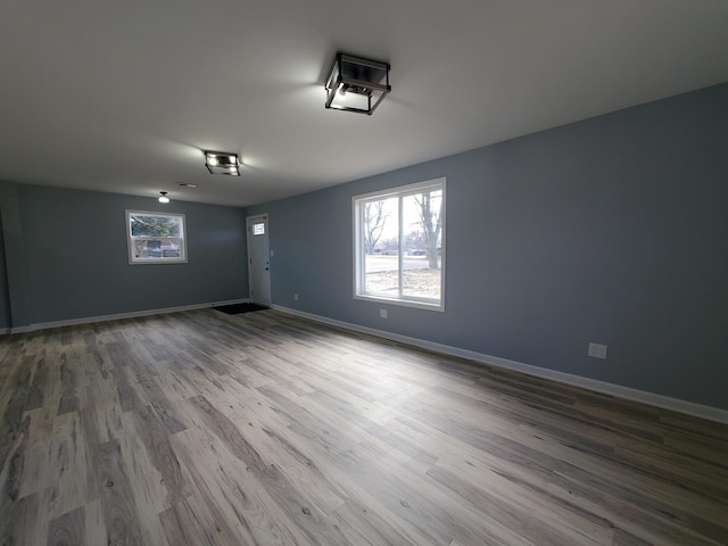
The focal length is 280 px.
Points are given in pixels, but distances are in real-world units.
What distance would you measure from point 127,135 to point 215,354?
2570 mm

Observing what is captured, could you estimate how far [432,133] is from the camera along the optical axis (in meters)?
2.78

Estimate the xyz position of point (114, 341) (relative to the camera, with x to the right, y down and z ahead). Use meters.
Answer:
(-3.69, 1.02, 4.17)

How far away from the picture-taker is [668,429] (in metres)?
2.02

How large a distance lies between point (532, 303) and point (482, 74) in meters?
2.14

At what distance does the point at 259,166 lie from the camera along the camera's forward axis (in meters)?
3.83

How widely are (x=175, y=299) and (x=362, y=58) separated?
6466 mm

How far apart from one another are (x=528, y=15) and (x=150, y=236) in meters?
7.01

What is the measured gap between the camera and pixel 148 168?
381cm

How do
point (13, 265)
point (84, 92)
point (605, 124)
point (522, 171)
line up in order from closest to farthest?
point (84, 92)
point (605, 124)
point (522, 171)
point (13, 265)

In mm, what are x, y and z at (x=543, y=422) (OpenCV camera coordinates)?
(1350, 1127, 2125)

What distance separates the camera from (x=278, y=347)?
3904 millimetres

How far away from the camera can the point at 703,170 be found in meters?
2.09

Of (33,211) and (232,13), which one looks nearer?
(232,13)

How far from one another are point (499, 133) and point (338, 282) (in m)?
3.23

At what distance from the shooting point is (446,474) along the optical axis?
1654 mm

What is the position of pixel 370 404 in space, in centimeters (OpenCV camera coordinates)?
(5, 113, 242)

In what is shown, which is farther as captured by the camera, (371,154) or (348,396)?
(371,154)

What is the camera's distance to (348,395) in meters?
2.58

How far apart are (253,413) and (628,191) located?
11.9 feet

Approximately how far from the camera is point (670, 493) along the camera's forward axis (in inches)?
59.4

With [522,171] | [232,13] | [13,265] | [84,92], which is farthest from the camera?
[13,265]
